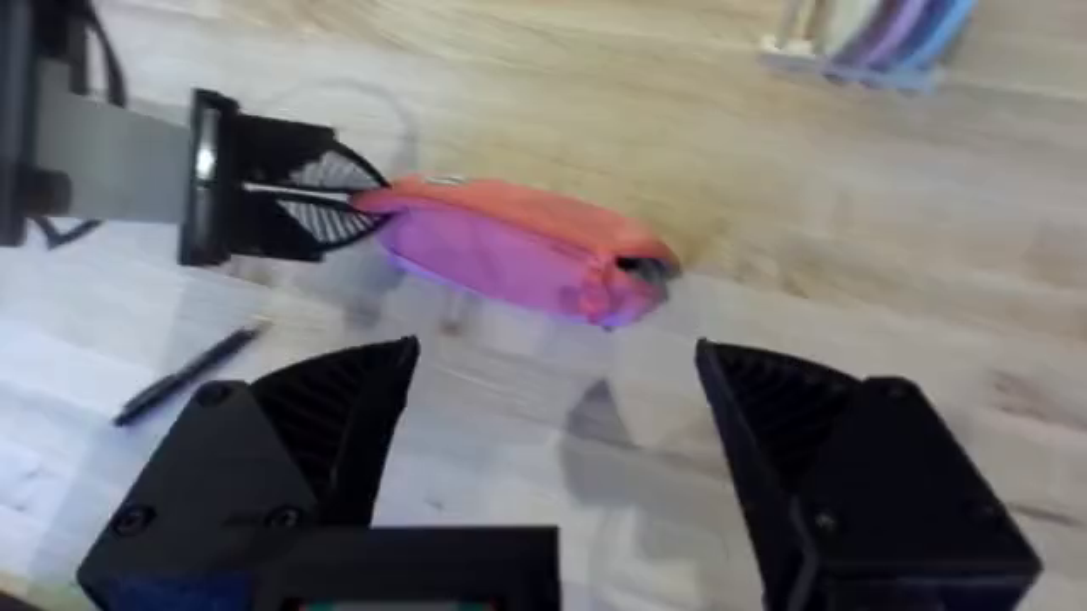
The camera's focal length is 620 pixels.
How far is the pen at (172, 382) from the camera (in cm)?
49.5
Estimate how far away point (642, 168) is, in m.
0.48
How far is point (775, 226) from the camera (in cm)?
44.9
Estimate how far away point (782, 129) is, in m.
0.46
